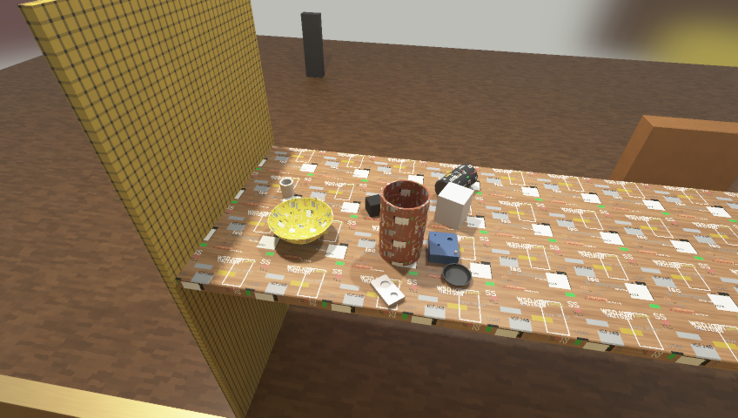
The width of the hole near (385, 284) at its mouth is 20 mm.
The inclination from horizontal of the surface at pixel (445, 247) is 0°.
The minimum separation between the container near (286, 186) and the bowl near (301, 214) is 80 mm.
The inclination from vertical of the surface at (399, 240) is 1°.
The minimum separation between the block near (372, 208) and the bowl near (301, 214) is 104 mm.
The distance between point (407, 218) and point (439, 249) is 148 mm.
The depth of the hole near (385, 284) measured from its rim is 4 mm.
